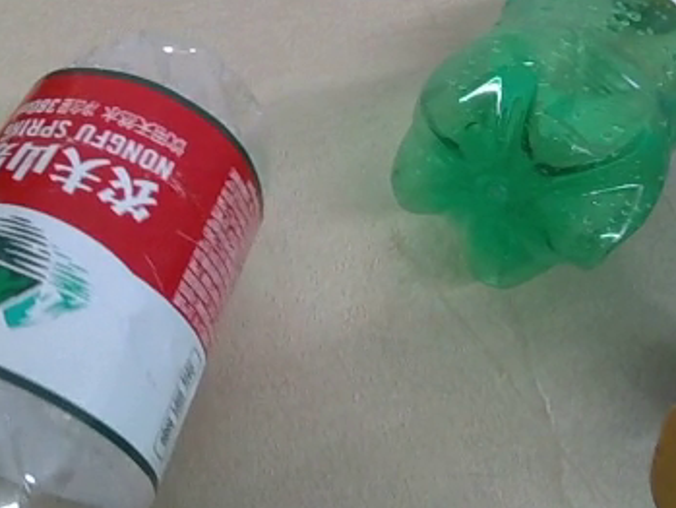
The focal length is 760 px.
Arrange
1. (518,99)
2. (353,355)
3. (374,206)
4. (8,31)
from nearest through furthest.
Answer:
(518,99)
(353,355)
(374,206)
(8,31)

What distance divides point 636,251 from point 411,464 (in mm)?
95

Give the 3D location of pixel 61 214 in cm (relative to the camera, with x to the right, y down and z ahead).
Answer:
(-4.6, -0.7, 12.2)

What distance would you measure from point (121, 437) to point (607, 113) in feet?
0.39

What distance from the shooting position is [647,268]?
0.726ft

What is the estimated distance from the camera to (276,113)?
23.8 cm

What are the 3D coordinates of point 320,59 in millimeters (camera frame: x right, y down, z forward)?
(-6, -67, 257)

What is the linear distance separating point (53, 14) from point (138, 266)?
169mm

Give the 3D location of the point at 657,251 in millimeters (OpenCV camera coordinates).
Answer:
(91, -2, 225)

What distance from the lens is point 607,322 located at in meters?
0.21

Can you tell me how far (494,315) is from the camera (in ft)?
0.67

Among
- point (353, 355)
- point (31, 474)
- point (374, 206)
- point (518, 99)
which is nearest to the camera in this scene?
point (31, 474)

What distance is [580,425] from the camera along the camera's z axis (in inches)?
7.48

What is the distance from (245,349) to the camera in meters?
0.19

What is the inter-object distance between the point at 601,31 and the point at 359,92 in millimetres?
88

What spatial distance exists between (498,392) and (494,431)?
10mm

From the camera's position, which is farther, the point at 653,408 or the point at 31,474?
the point at 653,408

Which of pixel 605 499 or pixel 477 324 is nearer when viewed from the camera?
pixel 605 499

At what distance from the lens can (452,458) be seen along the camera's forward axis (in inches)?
7.11

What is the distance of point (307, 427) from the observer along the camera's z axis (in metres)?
0.18

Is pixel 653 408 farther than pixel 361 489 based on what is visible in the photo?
Yes

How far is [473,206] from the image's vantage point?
0.18m
